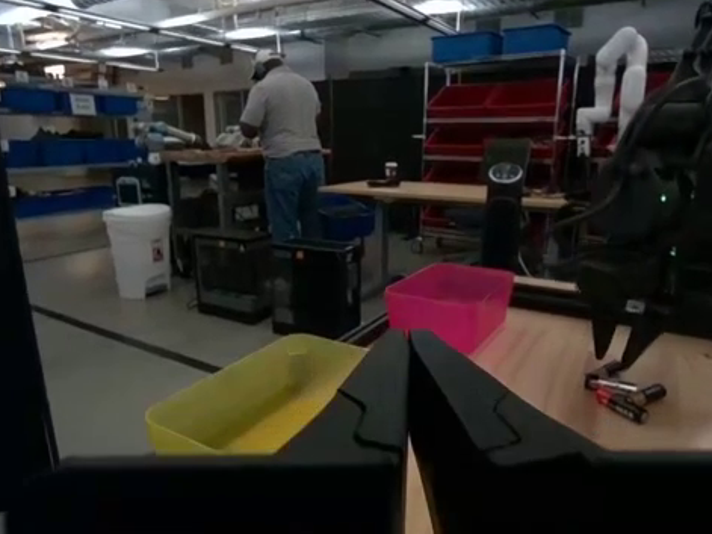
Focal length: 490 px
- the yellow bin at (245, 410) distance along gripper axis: 26.4cm
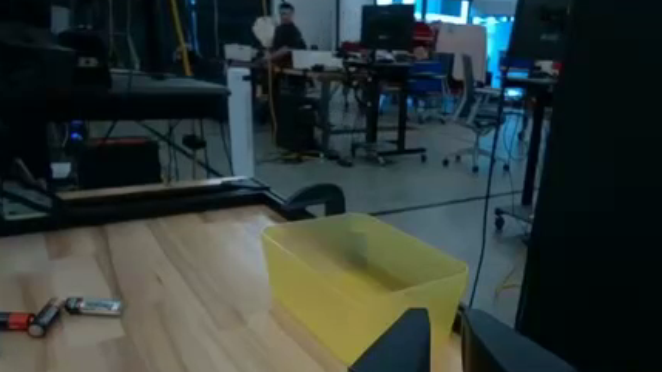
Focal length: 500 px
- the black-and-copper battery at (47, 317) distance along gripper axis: 27.6cm
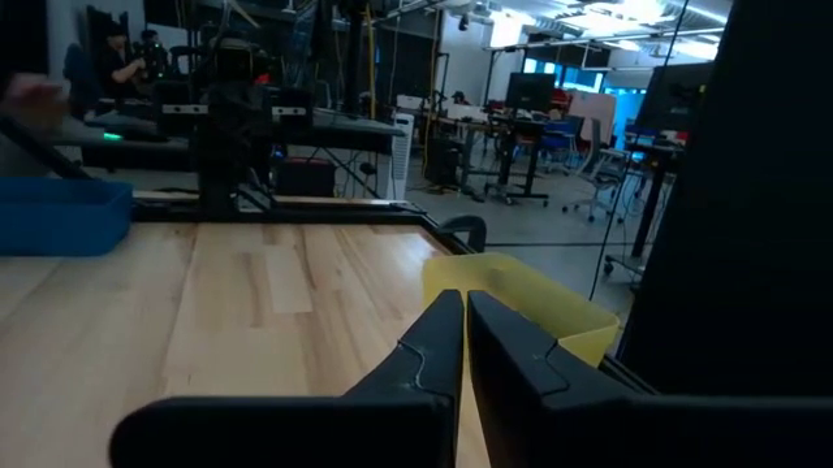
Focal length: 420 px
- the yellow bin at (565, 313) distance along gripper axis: 30.1cm
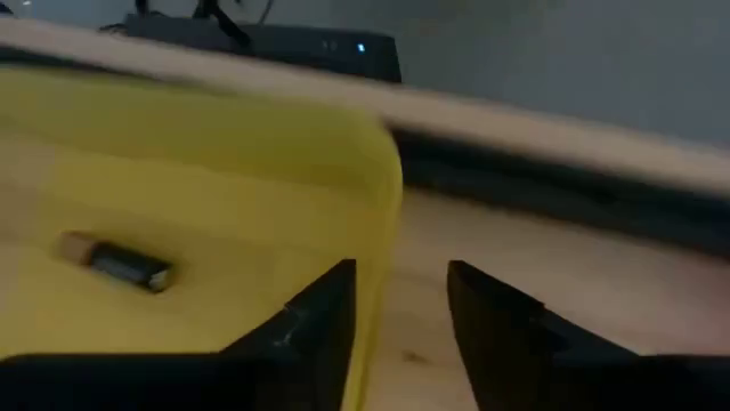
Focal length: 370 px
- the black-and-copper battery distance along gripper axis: 4.6cm
